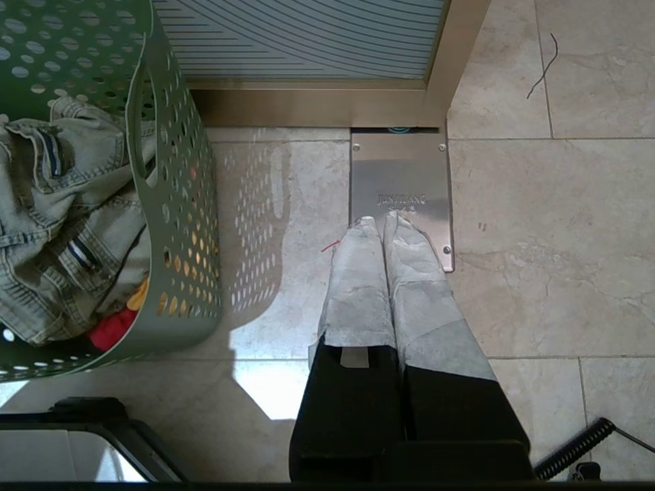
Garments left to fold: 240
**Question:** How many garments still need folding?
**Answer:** There are 240 garments left to fold.

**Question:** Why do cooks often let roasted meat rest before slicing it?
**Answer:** Resting helps the meat keep more of its juices when it is cut.

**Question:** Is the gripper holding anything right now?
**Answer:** Nothing that can be seen.

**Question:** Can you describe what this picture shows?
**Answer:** A gripper with pale wrapped fingers points down at a tiled floor beside a green basket of clothes and a patterned glass panel in a metal frame.

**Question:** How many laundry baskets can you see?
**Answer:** There is one laundry basket.

**Question:** Say the depth of pixel [177, 97]. [millimeters] Leave out the unit.
**Answer:** 470

